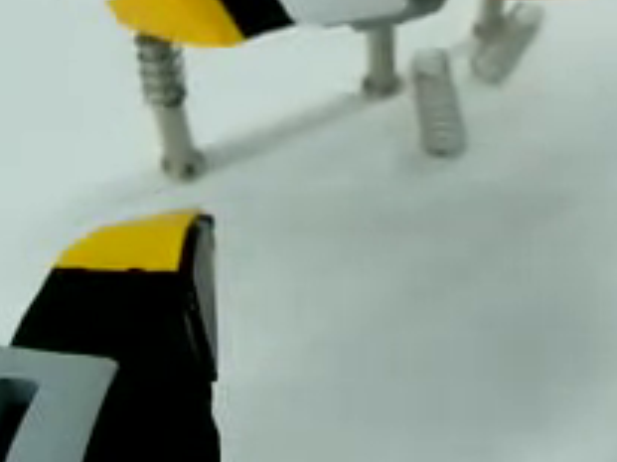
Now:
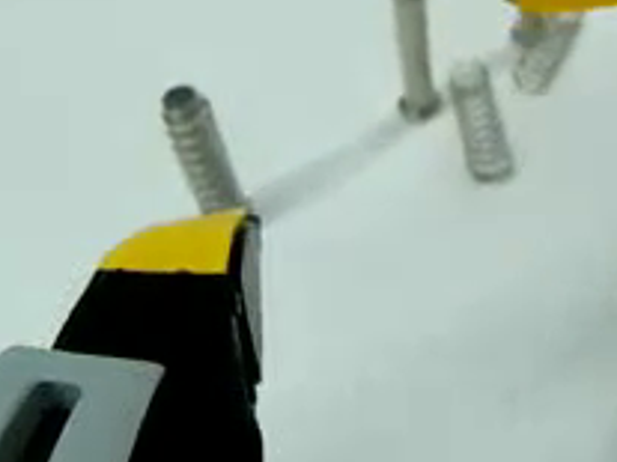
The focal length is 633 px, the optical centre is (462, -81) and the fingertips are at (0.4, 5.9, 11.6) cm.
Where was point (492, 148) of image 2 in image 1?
[447, 126]
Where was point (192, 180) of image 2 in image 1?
[156, 127]
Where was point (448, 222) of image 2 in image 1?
[401, 189]
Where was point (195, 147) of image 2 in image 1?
[164, 88]
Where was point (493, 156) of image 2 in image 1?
[448, 134]
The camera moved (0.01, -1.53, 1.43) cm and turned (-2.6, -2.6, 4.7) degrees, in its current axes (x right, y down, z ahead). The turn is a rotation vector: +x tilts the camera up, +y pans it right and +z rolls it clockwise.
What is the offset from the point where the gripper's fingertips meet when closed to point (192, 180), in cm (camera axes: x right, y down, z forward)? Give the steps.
Match in image 1: (156, 127)
Lens distortion: too large to triangulate
Depth: about 17.6 cm
Right of the camera: about -8.6 cm
Down from the camera: about 8.3 cm
From the fingertips = (right, down, depth) - fingertips = (-8.6, 8.3, 17.6) - (0.4, 5.9, 11.6) = (-9.0, 2.4, 6.0) cm
Is that point where the fingertips would close? no
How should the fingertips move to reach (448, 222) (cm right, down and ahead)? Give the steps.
Match in image 1: (401, 189)
Lens distortion: too large to triangulate
Depth: about 19.3 cm
Right of the camera: about -0.5 cm
Down from the camera: about 10.0 cm
From the fingertips = (right, down, depth) - fingertips = (-0.5, 10.0, 19.3) - (0.4, 5.9, 11.6) = (-0.9, 4.1, 7.7) cm
Is that point where the fingertips would close? no
